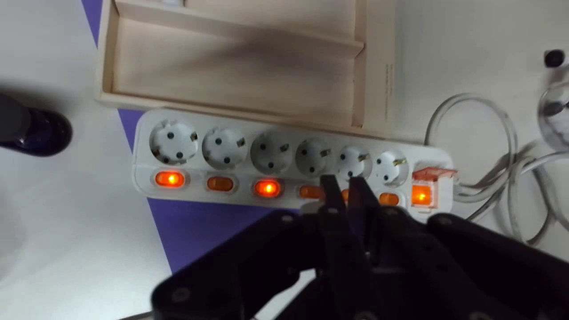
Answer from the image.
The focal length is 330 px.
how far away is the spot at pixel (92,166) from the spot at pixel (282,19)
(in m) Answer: They're about 0.24 metres apart.
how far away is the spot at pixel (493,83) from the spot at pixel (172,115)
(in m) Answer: They're about 0.41 metres apart.
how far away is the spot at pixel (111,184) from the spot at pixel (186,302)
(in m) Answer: They're about 0.25 metres apart.
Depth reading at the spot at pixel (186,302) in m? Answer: 0.08 metres.
